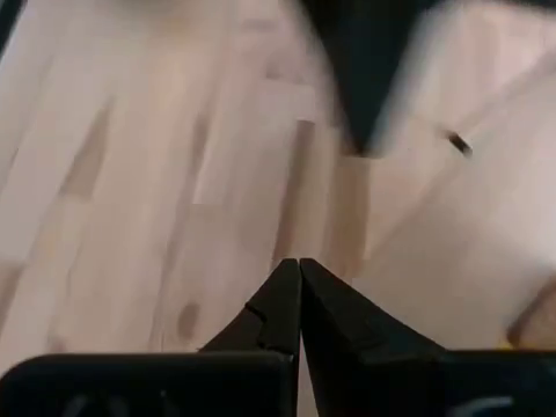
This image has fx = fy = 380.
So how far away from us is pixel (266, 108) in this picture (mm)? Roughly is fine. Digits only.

399

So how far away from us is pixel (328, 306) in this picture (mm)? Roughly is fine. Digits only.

75

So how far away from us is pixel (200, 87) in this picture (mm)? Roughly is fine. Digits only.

397

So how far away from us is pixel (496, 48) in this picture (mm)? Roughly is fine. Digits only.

449

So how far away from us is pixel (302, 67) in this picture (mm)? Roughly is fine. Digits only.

415

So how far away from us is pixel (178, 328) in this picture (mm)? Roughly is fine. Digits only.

337

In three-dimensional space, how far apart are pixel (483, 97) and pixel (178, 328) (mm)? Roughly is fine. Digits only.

409

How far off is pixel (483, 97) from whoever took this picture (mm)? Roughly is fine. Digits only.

430

